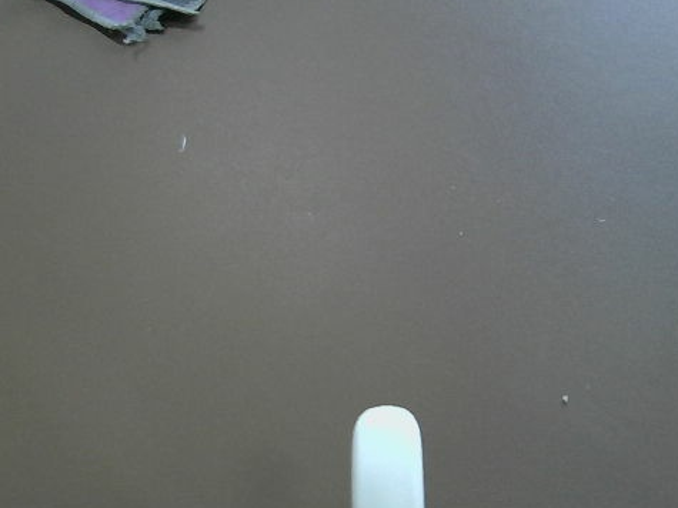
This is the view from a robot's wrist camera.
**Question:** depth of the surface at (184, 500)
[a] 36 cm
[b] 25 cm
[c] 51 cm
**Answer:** b

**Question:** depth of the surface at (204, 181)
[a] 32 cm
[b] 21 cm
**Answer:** a

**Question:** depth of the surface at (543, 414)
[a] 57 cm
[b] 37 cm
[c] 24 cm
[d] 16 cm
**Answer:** c

